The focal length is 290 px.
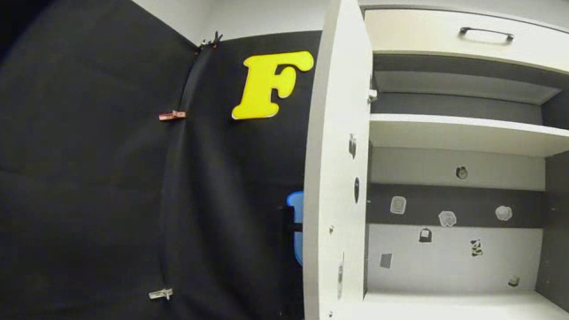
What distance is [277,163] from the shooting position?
3.167 feet

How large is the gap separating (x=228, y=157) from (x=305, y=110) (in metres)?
0.330

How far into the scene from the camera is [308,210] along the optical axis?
231 millimetres

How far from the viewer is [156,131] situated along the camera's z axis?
3.331 feet

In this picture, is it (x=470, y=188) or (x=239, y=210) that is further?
(x=239, y=210)

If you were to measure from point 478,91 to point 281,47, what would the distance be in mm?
767

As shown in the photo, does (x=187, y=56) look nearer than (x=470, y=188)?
No

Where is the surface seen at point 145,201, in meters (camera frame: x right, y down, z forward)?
(-0.521, 0.138, 0.948)

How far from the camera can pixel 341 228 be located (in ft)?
0.951

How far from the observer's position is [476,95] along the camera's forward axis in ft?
1.989

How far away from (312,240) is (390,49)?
444mm

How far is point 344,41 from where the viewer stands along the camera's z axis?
1.001 ft

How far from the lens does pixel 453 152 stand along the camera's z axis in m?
0.641

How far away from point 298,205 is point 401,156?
14.91 inches

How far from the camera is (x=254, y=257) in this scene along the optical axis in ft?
3.038

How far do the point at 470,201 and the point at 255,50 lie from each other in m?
1.017

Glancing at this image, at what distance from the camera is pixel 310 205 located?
0.231 meters

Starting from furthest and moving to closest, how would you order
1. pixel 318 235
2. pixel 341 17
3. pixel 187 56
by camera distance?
1. pixel 187 56
2. pixel 341 17
3. pixel 318 235

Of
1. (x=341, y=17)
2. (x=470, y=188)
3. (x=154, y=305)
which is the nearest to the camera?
(x=341, y=17)

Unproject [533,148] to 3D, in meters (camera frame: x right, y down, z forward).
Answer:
(0.559, -0.063, 0.472)

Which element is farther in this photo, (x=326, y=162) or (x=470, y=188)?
(x=470, y=188)

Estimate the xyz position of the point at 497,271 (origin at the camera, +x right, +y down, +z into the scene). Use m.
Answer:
(0.541, 0.318, 0.521)

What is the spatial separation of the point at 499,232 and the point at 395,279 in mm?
319
